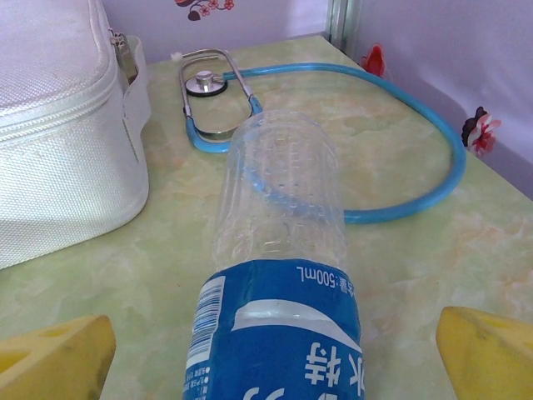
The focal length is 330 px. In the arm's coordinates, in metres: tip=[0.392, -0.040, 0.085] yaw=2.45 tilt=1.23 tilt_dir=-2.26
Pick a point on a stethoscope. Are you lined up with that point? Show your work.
Stethoscope: at (375, 216)
Going straight down, the gripper lands at: (275, 345)
Error right in the image ~ 0.066 m
Error up in the image ~ 0.101 m
Image right, in the arm's axes = (cos(yaw), sin(yaw)) = (cos(2.45), sin(2.45)) = (-0.770, 0.638)
Image up, in the arm's axes = (-sin(yaw), cos(yaw)) = (-0.638, -0.770)
Move = error right * image right + error up * image up = 0.066 * (-0.770, 0.638) + 0.101 * (-0.638, -0.770) = (-0.115, -0.036) m
Goal = tip + move = (0.392, -0.040) + (-0.115, -0.036) = (0.277, -0.076) m
Length of the move = sqrt((-0.115)**2 + (-0.036)**2) = 0.121 m
Lined up (within 0.02 m)? 0.121 >= 0.02, so no
